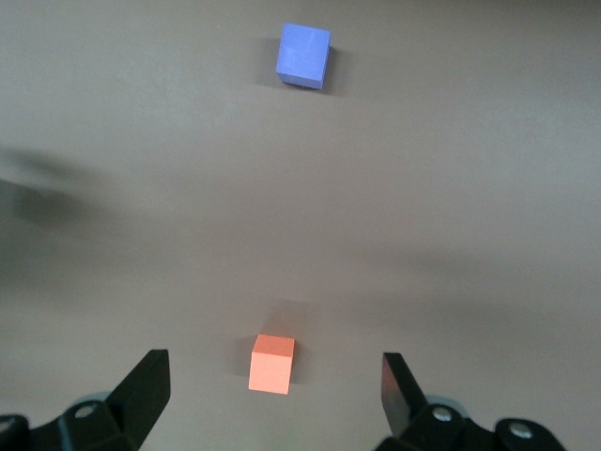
I need to center on the blue block. Shift left or right? Right, judging by the image.
Find the depth of the blue block. Looks like 17.8 inches.
up or down, gripper frame, gripper line to the blue block, how far 9.9 inches up.
